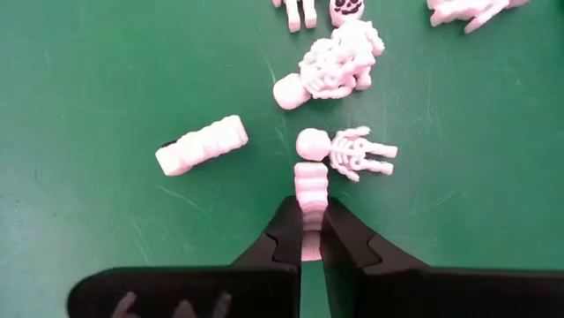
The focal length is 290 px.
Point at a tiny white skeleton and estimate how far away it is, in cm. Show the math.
Location: (347, 149)
Edge pixels: (301, 156), (397, 152)
Apparent size = sqrt((397 - 301)^2 + (156 - 152)^2) = 96 px
Physical size: about 3.4 cm
Distance = focal length * physical size / apparent size = 290 * 3.4 / 96 = 10.3 cm
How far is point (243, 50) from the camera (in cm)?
10.8
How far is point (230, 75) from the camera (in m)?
0.11
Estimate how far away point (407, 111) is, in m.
0.10
